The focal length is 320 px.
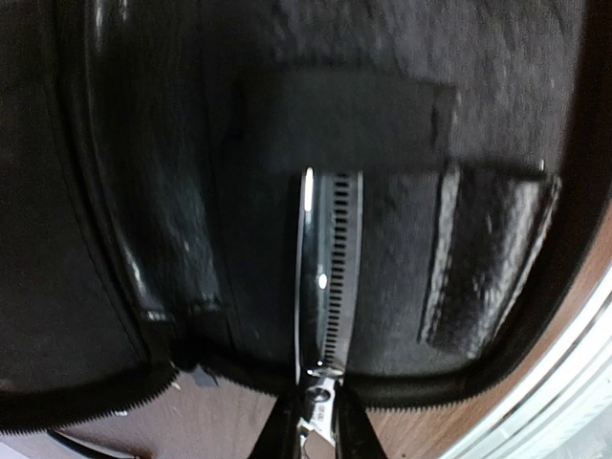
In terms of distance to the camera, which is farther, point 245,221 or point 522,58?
point 245,221

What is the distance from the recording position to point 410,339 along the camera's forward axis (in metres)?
0.086

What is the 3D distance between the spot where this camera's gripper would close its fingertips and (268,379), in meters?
0.018

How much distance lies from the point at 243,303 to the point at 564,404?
0.672 ft

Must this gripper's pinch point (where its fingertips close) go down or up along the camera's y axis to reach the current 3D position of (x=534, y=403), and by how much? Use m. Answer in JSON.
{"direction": "down", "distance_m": 0.039}

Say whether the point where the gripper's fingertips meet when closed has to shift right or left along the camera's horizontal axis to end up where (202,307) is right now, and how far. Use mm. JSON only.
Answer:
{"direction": "left", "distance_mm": 32}

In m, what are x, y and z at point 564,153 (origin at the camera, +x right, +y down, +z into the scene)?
(0.056, -0.019, 0.055)

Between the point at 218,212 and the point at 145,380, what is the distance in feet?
0.217

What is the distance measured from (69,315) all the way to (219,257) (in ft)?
0.162

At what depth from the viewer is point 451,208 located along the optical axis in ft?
0.208

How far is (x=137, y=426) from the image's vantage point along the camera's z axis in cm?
15.4

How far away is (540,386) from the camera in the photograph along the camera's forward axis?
4.99 inches

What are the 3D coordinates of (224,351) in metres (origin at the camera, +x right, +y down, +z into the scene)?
(-0.028, 0.035, 0.094)

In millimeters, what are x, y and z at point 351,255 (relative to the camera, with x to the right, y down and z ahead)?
(8, 4, 70)

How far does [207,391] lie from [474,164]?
0.418 feet

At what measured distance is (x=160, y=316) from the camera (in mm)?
83

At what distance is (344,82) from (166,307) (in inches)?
2.83

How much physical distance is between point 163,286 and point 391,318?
6.1cm

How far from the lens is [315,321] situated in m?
0.078

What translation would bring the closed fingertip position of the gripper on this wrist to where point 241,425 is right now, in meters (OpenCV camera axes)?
(-0.037, 0.038, 0.045)

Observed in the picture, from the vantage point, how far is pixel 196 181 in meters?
0.063

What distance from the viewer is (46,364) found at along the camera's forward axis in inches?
2.84

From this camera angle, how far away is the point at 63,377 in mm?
77

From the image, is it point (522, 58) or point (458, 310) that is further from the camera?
point (458, 310)

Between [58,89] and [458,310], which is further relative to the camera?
[458,310]
